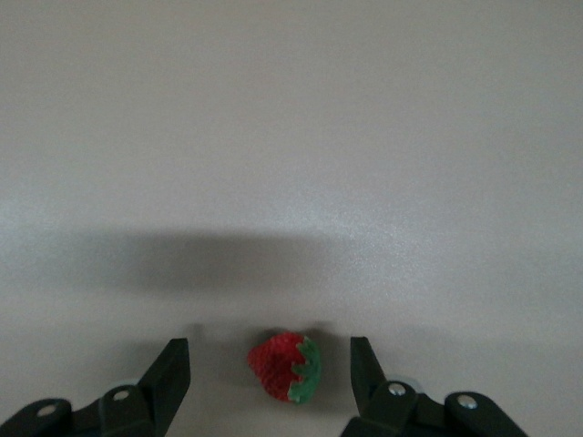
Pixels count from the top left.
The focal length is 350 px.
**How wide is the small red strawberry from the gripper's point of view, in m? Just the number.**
0.03

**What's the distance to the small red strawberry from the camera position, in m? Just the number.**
0.17

